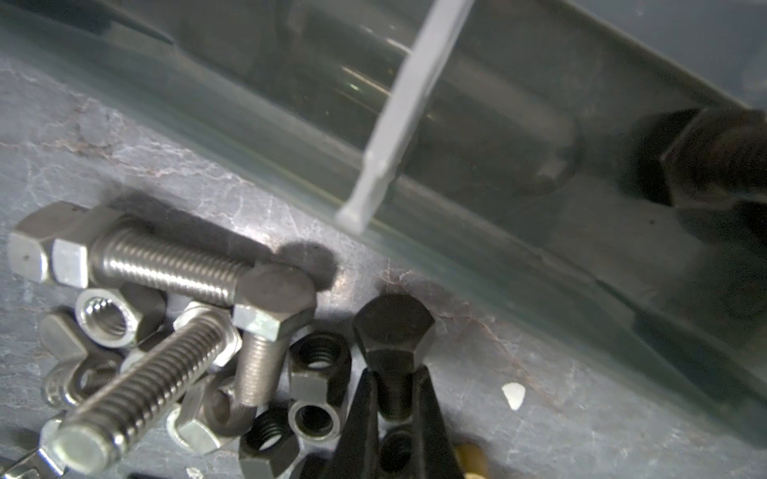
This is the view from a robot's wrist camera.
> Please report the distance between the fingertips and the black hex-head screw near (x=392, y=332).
0.8 inches
